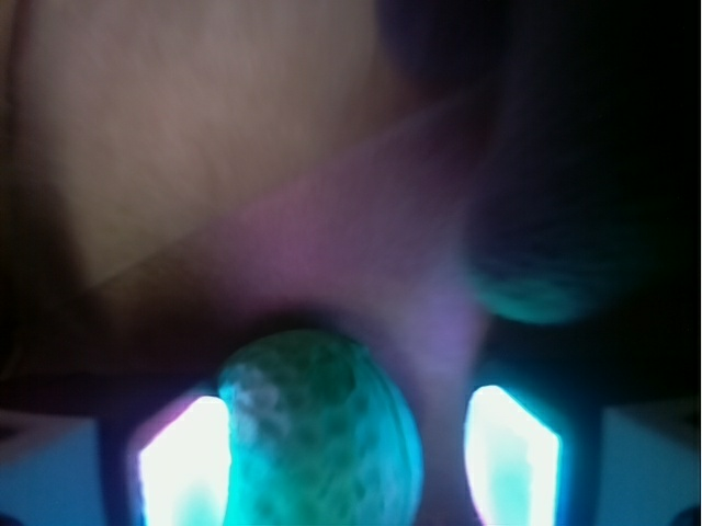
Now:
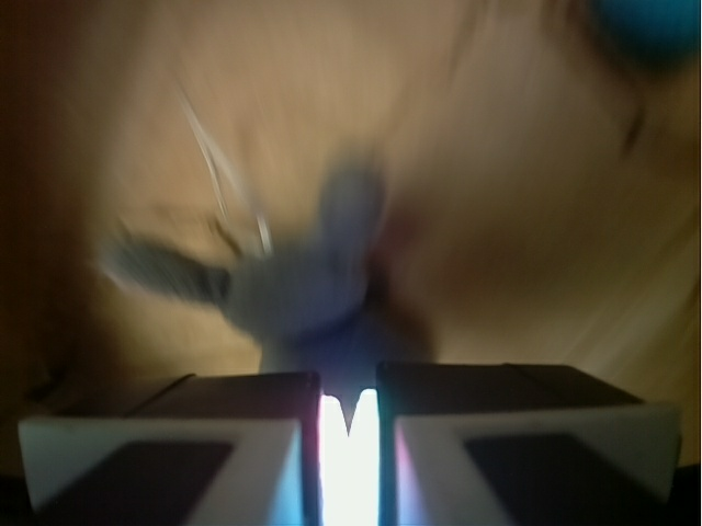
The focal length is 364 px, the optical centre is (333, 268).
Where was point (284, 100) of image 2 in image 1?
out of view
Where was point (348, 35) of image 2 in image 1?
out of view
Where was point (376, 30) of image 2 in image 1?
out of view
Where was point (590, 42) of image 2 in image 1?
out of view
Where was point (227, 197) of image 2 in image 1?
out of view
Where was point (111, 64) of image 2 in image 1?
out of view
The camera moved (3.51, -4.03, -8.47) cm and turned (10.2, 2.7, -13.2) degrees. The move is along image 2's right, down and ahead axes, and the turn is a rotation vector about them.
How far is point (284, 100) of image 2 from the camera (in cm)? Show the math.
Match in image 1: out of view, so can't triangulate
Depth by eye ≈ 10.3 cm
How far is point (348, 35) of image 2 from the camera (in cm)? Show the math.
Match in image 1: out of view, so can't triangulate
Depth by eye ≈ 9.5 cm
